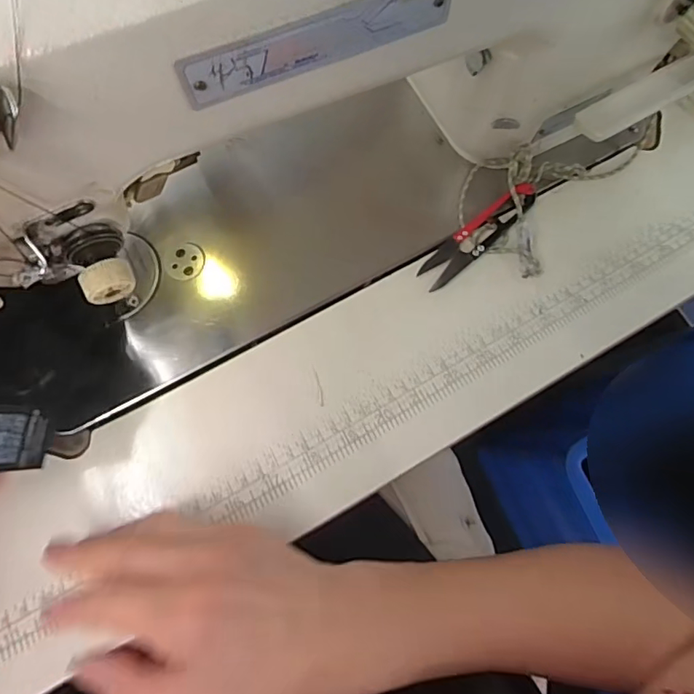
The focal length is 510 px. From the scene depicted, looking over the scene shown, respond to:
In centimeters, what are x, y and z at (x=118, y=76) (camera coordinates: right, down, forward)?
(-7.3, -8.7, 15.2)

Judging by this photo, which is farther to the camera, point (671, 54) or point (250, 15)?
point (671, 54)

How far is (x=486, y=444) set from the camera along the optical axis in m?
0.960

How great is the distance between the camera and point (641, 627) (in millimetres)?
297

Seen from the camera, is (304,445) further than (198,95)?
Yes

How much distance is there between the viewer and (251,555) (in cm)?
27.5

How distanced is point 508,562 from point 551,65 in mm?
294

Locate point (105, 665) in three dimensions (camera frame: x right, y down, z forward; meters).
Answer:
(-0.108, 0.138, 0.270)

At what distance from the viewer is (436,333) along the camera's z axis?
34.8cm

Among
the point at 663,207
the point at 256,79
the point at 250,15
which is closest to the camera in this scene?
the point at 250,15

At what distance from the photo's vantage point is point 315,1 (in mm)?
154

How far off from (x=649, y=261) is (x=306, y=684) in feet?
1.086

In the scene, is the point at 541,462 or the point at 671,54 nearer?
the point at 671,54

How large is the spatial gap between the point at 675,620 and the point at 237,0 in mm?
360

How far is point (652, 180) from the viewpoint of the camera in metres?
0.363

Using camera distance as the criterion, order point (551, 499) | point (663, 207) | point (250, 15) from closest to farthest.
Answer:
point (250, 15), point (663, 207), point (551, 499)

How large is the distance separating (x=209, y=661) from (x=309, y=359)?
6.29 inches

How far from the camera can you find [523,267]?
35.1 cm

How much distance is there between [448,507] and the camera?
0.519 m

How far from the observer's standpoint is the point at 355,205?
0.508m

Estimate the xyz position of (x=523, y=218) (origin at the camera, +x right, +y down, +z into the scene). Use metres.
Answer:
(0.127, -0.095, 0.349)

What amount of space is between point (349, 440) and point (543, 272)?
178mm

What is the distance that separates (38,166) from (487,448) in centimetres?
90.2
